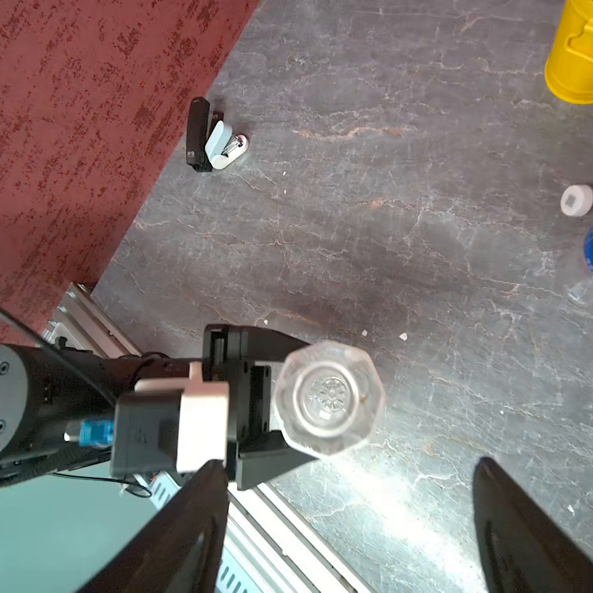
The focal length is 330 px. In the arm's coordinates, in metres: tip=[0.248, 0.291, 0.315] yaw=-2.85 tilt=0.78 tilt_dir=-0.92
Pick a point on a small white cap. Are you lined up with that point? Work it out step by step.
Small white cap: pixel (579, 194)
Spot straight below the gripper: (437, 409)
Error right in the picture ≈ 0.167 m
Error up in the picture ≈ 0.215 m
Picture right, in the arm's axes = (cos(yaw), sin(yaw)) = (cos(-2.85), sin(-2.85)) = (-0.958, -0.287)
Picture up, in the arm's axes = (-sin(yaw), cos(yaw)) = (0.287, -0.958)
Move = error right × picture right + error up × picture up = 0.167 × (-0.958, -0.287) + 0.215 × (0.287, -0.958) = (-0.098, -0.254) m
Target = tip + move = (0.248, 0.291) + (-0.098, -0.254) = (0.150, 0.037) m
Distance to move = √((-0.098)² + (-0.254)²) = 0.272 m
Lined up (within 0.02 m)? 0.272 ≥ 0.02, so no
